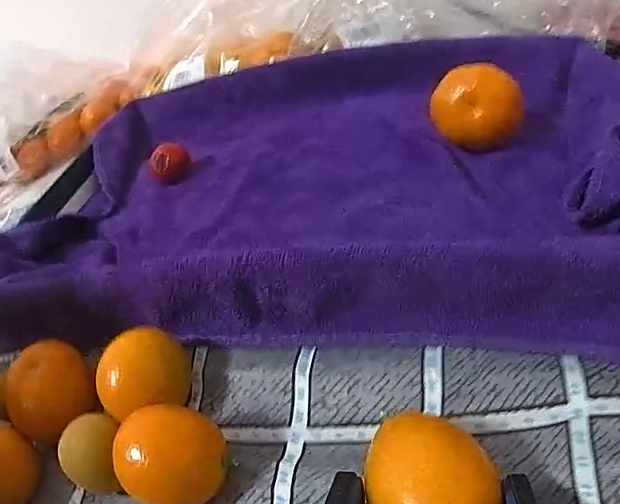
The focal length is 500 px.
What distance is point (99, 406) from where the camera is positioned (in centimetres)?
17.3

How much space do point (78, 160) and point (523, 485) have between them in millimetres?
329

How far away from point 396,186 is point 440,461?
14.3cm

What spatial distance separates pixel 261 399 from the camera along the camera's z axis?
0.16m

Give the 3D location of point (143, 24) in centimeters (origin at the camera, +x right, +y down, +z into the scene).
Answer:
(-18.8, -24.7, 47.1)

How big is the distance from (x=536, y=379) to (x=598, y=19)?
0.26 metres

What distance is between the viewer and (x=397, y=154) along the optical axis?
23.7cm

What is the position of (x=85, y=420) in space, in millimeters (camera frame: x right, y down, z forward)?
(-77, 50, 147)

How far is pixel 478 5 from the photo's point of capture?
28.9 centimetres

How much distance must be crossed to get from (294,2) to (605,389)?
1.200 feet

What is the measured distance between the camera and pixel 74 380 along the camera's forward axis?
0.17 m

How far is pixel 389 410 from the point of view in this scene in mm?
138

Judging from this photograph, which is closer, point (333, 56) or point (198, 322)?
point (198, 322)

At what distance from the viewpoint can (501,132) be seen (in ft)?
0.68

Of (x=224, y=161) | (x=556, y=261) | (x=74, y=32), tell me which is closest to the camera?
(x=556, y=261)

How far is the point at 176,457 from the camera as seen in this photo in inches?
4.90

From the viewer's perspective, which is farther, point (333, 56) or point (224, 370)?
point (333, 56)

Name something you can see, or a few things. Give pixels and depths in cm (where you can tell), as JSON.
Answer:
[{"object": "small red fruit", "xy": [169, 164], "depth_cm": 28.2}, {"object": "oval orange fruit", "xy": [434, 491], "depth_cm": 8.9}, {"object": "purple towel", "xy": [342, 234]}, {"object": "small orange", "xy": [476, 106], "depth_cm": 20.5}]
